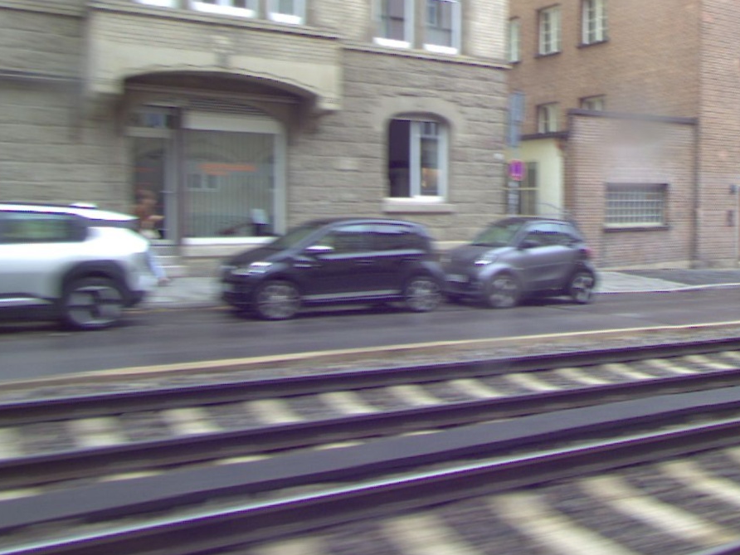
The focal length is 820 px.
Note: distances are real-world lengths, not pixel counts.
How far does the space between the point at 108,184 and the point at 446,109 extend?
24.5 feet

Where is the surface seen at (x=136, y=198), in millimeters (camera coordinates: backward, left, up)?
(-14502, 3917, 1305)

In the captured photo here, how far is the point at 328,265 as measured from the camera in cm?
1224

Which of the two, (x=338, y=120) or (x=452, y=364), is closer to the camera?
(x=452, y=364)

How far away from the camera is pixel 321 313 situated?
12.1m

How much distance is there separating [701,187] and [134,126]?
50.7ft

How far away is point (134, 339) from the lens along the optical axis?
9.63 metres

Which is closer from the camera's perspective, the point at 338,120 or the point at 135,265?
the point at 135,265

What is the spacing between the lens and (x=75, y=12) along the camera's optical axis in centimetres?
1504

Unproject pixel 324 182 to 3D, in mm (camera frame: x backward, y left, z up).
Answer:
(-17441, 906, 1941)

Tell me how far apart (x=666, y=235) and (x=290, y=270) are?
1397 centimetres

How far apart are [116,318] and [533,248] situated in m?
6.84

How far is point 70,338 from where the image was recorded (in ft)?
35.3

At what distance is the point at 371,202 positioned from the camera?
58.9 feet

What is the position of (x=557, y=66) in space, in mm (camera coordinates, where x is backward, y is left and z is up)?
(-27635, -6572, 7062)

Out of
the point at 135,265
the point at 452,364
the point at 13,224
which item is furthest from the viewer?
the point at 135,265

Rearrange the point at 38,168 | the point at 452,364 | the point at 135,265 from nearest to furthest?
the point at 452,364
the point at 135,265
the point at 38,168

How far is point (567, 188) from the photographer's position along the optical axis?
20.7 metres

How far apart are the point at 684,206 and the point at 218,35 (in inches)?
555

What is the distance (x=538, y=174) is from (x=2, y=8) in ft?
42.8

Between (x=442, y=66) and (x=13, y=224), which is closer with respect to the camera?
(x=13, y=224)

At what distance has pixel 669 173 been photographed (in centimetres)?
2234

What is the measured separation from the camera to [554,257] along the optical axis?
568 inches
